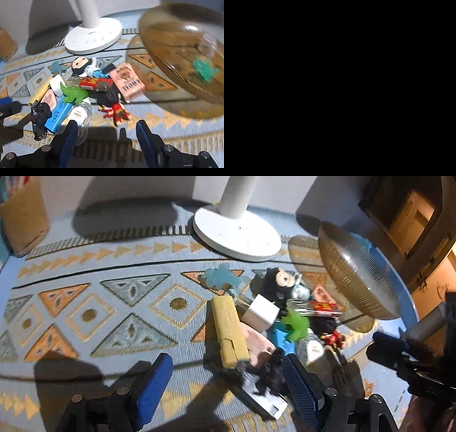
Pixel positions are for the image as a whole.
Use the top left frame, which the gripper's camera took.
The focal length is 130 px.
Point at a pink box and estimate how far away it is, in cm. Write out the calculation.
Pixel: (130, 84)
Endpoints: (117, 87), (137, 75)
Apparent span = √((137 - 117)² + (87 - 75)²) = 23 px
Actual span ≈ 3.6 cm
Distance = focal length × actual span / apparent span = 130 × 3.6 / 23 = 20.3 cm
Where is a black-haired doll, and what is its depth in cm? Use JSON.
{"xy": [82, 66], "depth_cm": 22.1}
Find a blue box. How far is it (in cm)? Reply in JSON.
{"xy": [60, 115], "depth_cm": 20.1}
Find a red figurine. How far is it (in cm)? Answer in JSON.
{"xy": [116, 111], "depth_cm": 17.8}
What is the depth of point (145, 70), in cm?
22.5
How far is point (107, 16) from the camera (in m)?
0.36
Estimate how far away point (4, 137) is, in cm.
21.5
